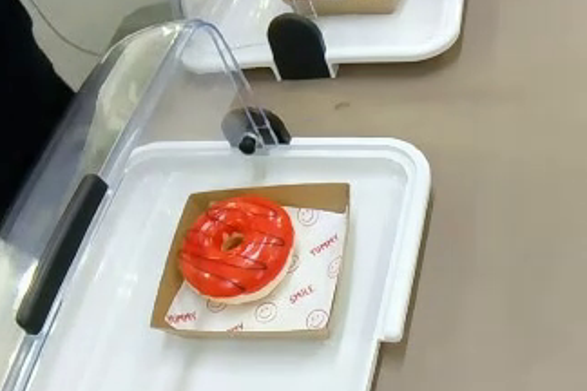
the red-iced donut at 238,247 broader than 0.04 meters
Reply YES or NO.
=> YES.
